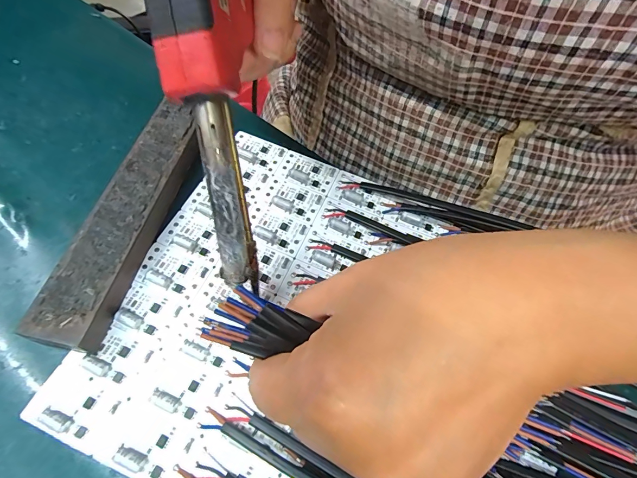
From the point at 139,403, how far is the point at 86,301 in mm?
56

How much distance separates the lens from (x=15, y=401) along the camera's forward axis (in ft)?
0.551

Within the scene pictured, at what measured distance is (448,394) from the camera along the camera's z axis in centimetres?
10.5

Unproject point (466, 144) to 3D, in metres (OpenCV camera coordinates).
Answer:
(0.094, -0.060, 0.226)

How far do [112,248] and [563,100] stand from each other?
240 mm

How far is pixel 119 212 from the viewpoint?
200 millimetres

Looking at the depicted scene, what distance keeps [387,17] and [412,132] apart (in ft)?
0.255

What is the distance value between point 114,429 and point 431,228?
20.5 centimetres

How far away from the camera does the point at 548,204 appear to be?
239 millimetres

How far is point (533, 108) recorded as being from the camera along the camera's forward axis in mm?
188

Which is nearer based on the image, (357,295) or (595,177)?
(357,295)

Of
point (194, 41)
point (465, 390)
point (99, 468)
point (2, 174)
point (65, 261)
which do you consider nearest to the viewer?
point (465, 390)

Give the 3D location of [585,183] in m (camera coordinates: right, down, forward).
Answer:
(0.176, -0.037, 0.234)

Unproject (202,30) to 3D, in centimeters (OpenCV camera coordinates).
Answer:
(-4.5, -8.1, 13.7)

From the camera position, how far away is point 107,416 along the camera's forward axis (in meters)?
0.167

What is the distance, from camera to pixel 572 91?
0.162 meters

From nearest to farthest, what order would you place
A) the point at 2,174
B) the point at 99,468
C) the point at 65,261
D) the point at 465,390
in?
the point at 465,390 → the point at 99,468 → the point at 65,261 → the point at 2,174

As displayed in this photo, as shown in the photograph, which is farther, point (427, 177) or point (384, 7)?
point (427, 177)

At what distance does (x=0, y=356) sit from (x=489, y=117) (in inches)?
11.53

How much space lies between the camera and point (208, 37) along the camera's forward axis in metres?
0.138

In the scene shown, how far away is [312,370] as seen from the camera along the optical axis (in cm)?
10.7

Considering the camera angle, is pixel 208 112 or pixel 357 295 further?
pixel 208 112
